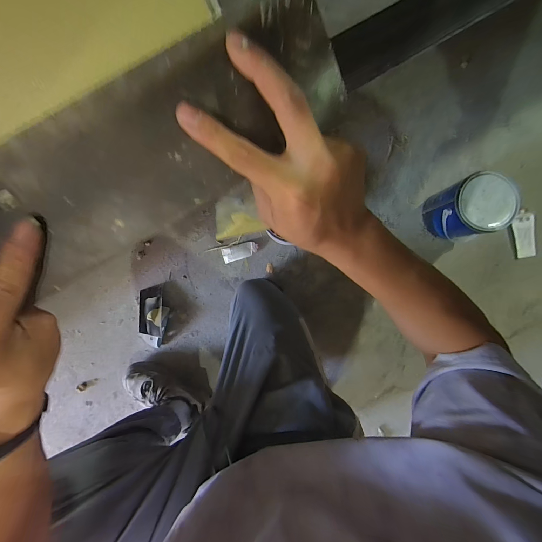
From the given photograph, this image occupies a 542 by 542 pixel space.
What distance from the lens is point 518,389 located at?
241 mm

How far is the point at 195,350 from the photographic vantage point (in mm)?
785

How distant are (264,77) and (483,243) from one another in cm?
83.4

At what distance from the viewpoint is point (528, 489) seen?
0.17m

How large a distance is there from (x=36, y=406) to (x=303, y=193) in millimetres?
278

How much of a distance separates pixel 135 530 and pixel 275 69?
58.2cm

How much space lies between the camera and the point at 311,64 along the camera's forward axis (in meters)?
0.17

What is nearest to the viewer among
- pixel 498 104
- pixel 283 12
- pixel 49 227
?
pixel 283 12

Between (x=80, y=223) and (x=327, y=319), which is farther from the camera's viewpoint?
(x=327, y=319)

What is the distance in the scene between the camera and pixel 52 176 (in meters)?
0.17

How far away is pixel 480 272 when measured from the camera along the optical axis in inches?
29.14

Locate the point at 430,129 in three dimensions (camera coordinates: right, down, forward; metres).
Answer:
(0.474, -0.421, 0.739)

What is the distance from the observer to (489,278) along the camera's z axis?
0.71 m

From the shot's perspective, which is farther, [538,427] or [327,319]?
[327,319]

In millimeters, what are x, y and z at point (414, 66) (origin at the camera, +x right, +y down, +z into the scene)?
(407, -578, 695)

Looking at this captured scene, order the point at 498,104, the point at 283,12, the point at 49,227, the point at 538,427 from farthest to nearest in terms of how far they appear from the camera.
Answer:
the point at 498,104
the point at 538,427
the point at 49,227
the point at 283,12

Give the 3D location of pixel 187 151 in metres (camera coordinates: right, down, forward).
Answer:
(-0.056, -0.081, 0.175)

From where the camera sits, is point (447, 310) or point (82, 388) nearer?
point (447, 310)

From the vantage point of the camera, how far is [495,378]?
0.803ft

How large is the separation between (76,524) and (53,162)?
18.28 inches

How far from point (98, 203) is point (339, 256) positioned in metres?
0.19

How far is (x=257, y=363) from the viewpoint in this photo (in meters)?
0.52

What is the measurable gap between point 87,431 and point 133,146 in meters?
0.92
